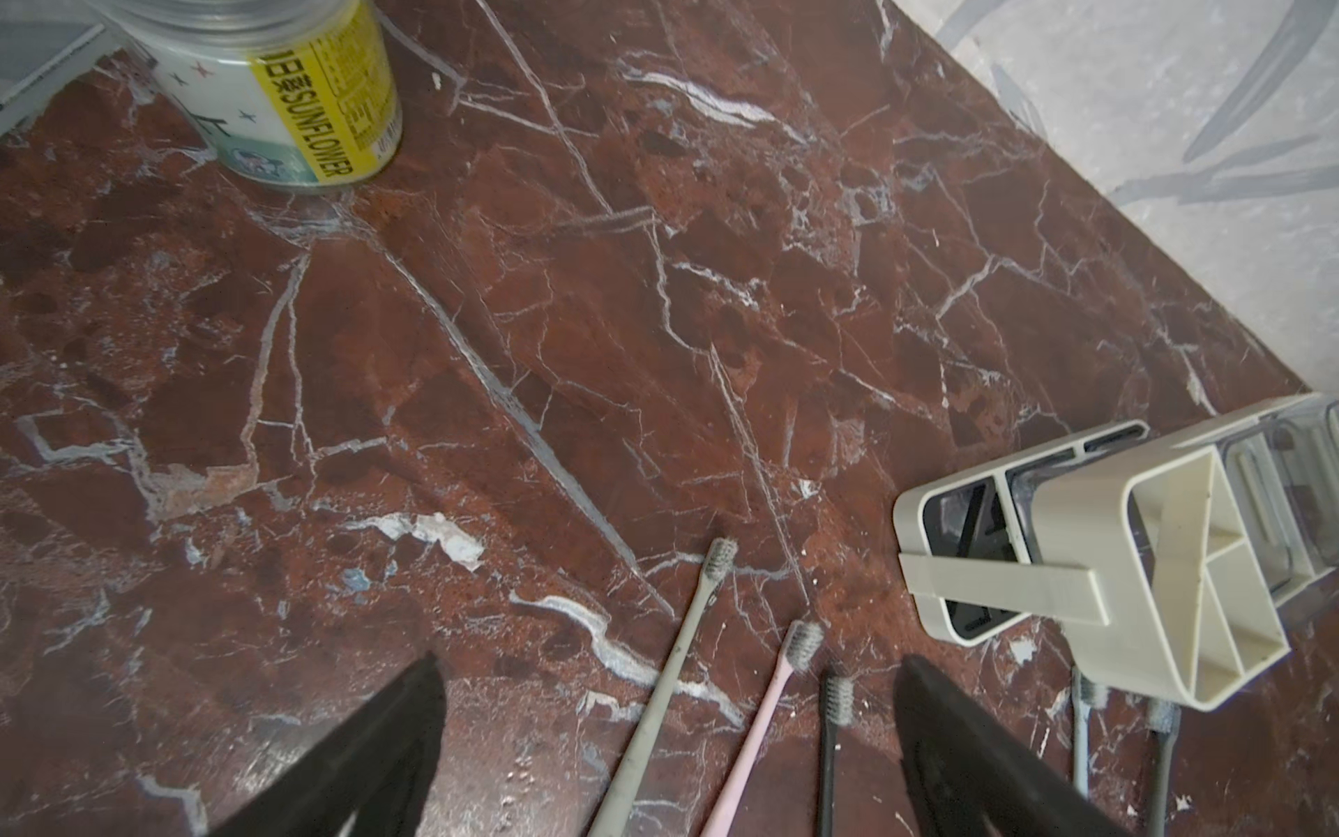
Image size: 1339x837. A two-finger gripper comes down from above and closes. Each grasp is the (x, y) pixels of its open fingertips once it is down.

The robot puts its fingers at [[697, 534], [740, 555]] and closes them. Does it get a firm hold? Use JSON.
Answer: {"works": true}

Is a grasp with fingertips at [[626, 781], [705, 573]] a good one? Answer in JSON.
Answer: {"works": false, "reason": "finger_hits_object"}

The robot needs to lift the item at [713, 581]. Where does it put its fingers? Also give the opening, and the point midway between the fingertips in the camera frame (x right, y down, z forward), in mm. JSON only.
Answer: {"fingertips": [[657, 730], [720, 528]], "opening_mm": 90, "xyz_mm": [12, 94, 227]}

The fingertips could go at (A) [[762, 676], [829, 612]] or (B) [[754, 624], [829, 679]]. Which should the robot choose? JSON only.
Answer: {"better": "A", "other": "blocked"}

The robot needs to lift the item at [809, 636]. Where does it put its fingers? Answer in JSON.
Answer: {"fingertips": [[769, 631], [817, 665]]}

